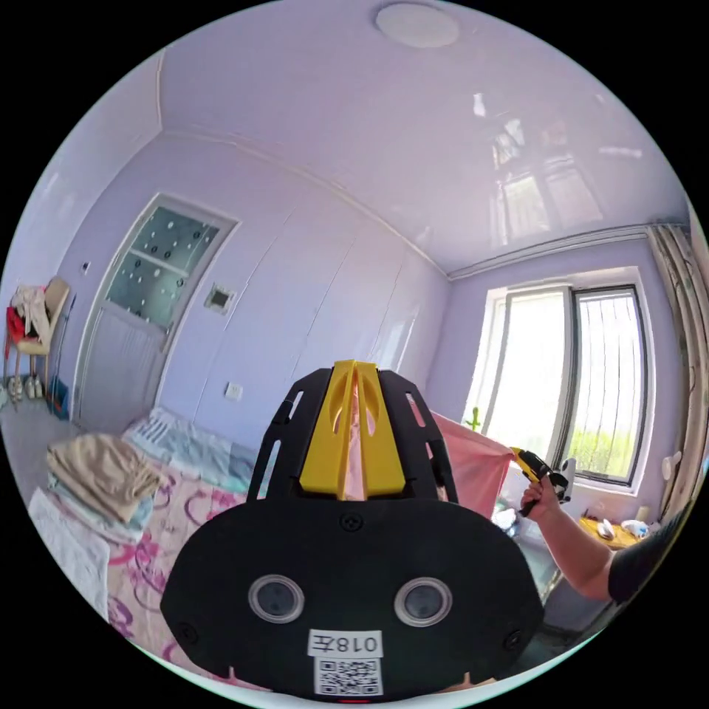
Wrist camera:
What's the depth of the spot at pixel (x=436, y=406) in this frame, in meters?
About 2.039 m

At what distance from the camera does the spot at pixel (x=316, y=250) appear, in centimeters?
About 165.8 cm

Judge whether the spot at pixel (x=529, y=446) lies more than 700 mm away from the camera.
Yes

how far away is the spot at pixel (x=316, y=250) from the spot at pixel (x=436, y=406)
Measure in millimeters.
About 1903 mm

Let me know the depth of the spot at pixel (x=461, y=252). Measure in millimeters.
About 1997 mm

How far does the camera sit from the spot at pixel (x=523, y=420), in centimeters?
About 133.0 cm

